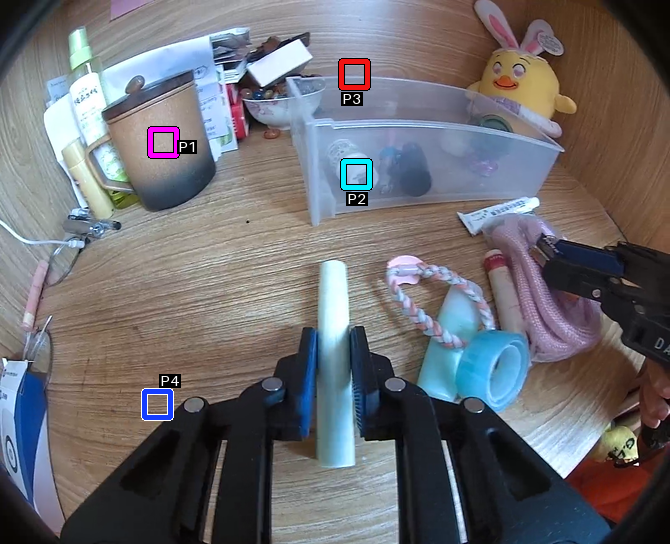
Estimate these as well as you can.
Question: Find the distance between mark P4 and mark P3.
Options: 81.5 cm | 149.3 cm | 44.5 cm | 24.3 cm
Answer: 44.5 cm

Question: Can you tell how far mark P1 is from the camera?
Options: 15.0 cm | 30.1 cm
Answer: 15.0 cm

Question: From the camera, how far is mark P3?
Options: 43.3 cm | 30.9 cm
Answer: 30.9 cm

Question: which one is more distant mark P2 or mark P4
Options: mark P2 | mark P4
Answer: mark P2

